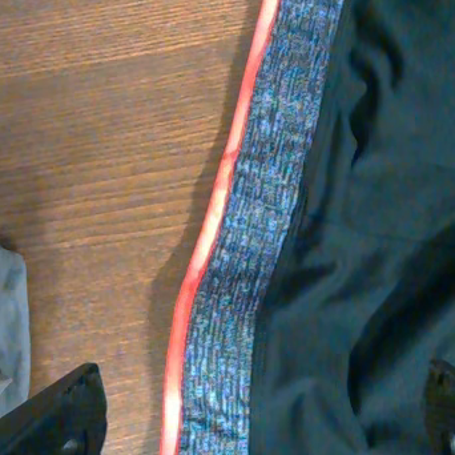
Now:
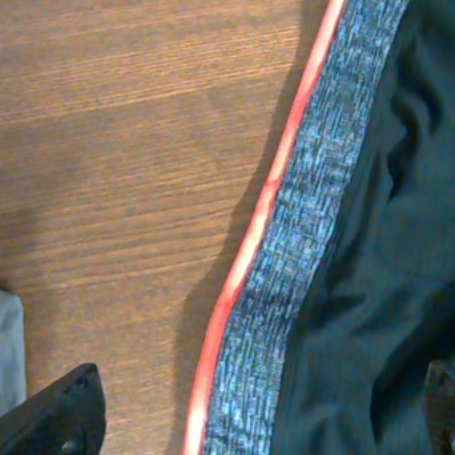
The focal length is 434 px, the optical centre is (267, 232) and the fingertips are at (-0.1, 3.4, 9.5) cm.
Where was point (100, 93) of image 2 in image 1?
[103, 45]
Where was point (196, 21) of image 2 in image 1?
out of view
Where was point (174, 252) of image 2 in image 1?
[180, 212]
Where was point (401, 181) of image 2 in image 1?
[365, 141]
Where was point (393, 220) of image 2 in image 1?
[359, 183]
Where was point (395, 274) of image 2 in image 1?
[366, 239]
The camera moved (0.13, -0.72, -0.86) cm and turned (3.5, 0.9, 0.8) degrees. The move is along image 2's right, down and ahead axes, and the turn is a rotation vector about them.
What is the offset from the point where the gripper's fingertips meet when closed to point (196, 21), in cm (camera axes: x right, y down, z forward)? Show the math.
Same point in image 1: out of view, so can't triangulate
Depth by eye ≈ 27.0 cm
Right of the camera = (x - centre x) × depth / focal length = (196 - 267) × 27.0 / 434 = -4.4 cm
Down from the camera = (y - centre y) × depth / focal length = (21 - 232) × 27.0 / 434 = -13.1 cm
Offset = (right, down, depth) - fingertips = (-4.4, -13.1, 27.0) - (-0.1, 3.4, 9.5) = (-4.3, -16.5, 17.5) cm
Between the fingers? no
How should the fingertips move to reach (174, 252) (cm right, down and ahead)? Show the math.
Same point in image 1: (180, 212)
Lens distortion: small
Without the rotation = (180, 212) rotated by (-3.5, -0.9, -0.8) degrees = (173, 240)
Disparity in y = 240 - 252 = -12 px
Pixels from centre = 240 - 232 = 8 px
Depth = (focal length × move down - pixels from centre × move ahead) / disparity = (434 × (-0.72) - 8 × (-0.86)) / (-12) = (-312.48 - (-6.88)) / (-12) = -305.6 / (-12) = 25.5 cm
Right of the camera = (x - centre x) × depth / focal length = (174 - 267) × 25.5 / 434 = -5.5 cm
Down from the camera = (y - centre y) × depth / focal length = (252 - 232) × 25.5 / 434 = 1.2 cm
Offset = (right, down, depth) - fingertips = (-5.5, 1.2, 25.5) - (-0.1, 3.4, 9.5) = (-5.4, -2.2, 16.0) cm
Between the fingers? no
